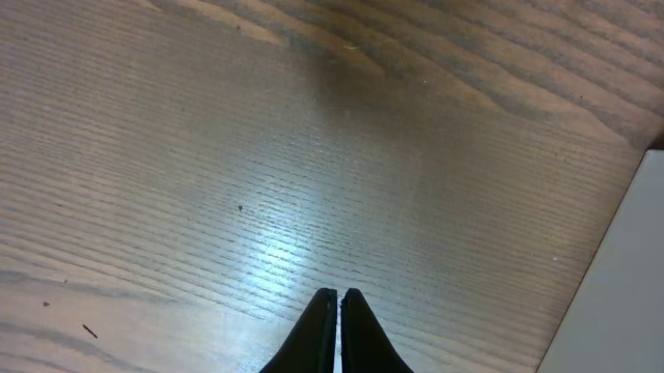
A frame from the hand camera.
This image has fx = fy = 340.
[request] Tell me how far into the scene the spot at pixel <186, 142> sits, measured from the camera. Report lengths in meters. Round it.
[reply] 0.21 meters
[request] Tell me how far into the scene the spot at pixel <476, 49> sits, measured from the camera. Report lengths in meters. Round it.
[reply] 0.20 meters
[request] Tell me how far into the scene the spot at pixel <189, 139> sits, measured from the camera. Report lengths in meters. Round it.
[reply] 0.21 meters
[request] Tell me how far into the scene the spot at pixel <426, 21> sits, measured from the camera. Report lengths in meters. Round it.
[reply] 0.19 meters
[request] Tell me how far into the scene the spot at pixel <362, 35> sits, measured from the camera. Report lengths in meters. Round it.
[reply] 0.20 meters
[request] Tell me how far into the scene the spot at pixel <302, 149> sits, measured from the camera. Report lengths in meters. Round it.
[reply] 0.21 meters
